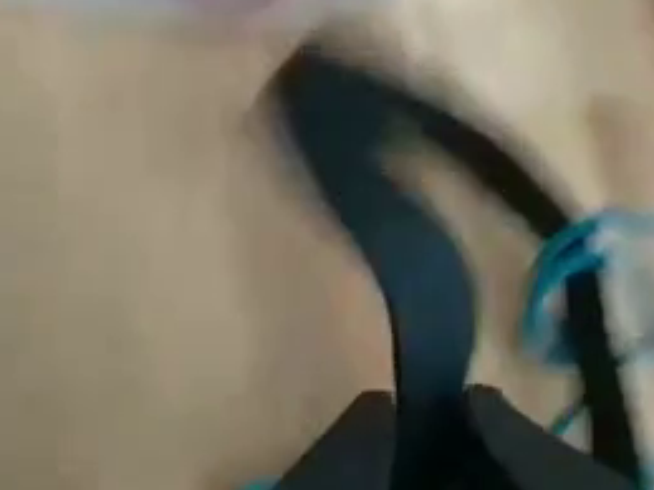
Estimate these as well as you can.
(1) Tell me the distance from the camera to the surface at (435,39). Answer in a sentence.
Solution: The z-distance from the camera to the surface at (435,39) is 19.1cm.
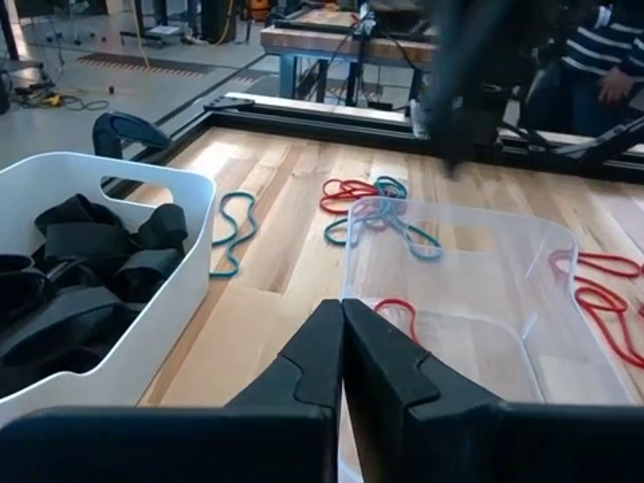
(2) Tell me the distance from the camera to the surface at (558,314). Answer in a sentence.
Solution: The z-distance from the camera to the surface at (558,314) is 33.0cm.
